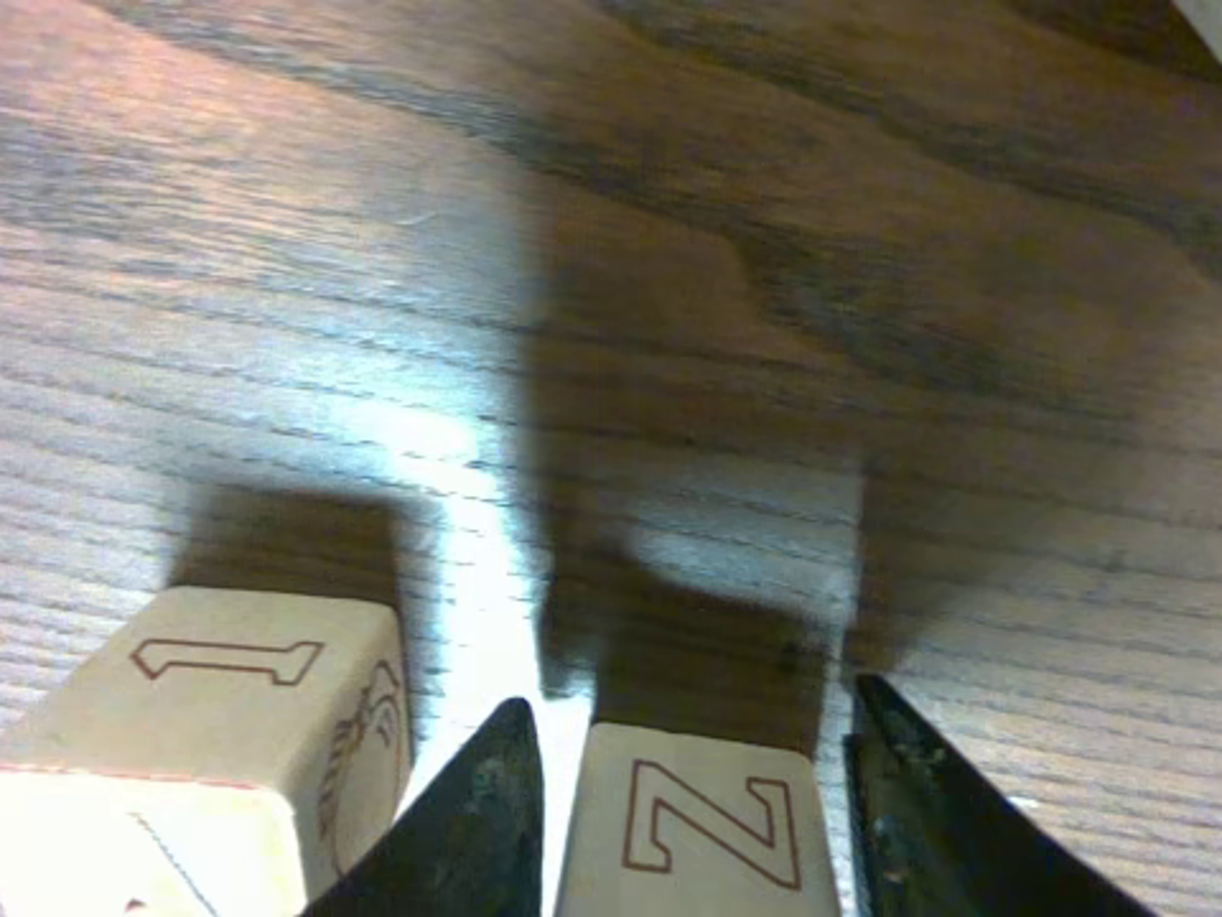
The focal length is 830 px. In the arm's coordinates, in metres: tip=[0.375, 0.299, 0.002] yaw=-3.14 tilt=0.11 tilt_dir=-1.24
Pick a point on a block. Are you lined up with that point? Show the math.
Block: at (698, 826)
Where the gripper would land: (669, 757)
Error right in the image ≈ 0.003 m
Error up in the image ≈ 0.000 m
Image right, in the arm's axes = (cos(yaw), sin(yaw)) = (cos(-3.14), sin(-3.14)) = (-1.000, -0.002)
Image up, in the arm's axes = (-sin(yaw), cos(yaw)) = (0.002, -1.000)
Move = error right × image right + error up × image up = 0.003 × (-1.000, -0.002) + 0.000 × (0.002, -1.000) = (-0.003, 0.000) m
Goal = tip + move = (0.375, 0.299) + (-0.003, 0.000) = (0.372, 0.299) m
Distance to move = √((-0.003)² + 0.000²) = 0.003 m
Lined up (within 0.02 m)? 0.003 < 0.02, so yes
